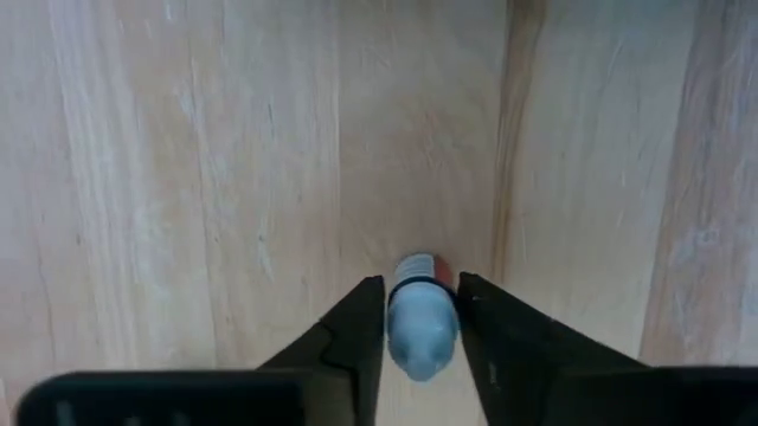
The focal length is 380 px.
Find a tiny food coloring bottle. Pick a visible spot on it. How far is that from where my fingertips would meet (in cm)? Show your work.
Where the fingertips would meet: at (417, 284), depth ~ 11.0 cm
Tiny food coloring bottle: at (422, 328), depth ~ 8.3 cm
Forward = object depth - fingertip depth = 8.3 - 11.0 = -2.7 cm
Right of the fingertips ~ -0.1 cm
Down from the fingertips ~ 0.5 cm
Straight-line distance = sqrt(forward**2 + right**2 + down**2) = sqrt((-2.7)**2 + (-0.1)**2 + 0.5**2) = 2.7 cm
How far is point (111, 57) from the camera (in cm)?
11.2
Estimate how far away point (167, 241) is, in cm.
12.4
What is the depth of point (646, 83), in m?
0.094
